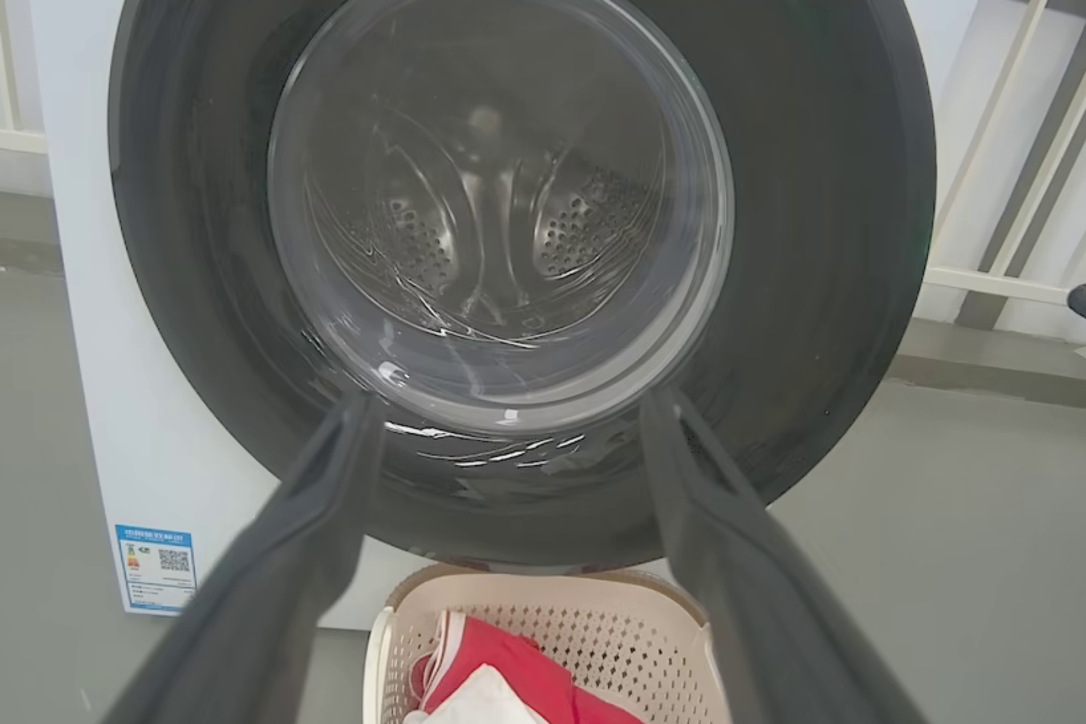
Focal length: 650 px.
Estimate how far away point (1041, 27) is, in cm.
144.4
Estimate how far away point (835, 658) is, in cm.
6.0
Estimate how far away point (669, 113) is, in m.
0.430
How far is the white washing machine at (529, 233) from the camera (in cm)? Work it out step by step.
Actual span ≈ 56.7 cm
Opposite edges: (61, 233), (926, 233)
Apparent span = 926 - 61 = 865 px
Distance = focal length × actual span / apparent span = 650 × 56.7 / 865 = 42.6 cm
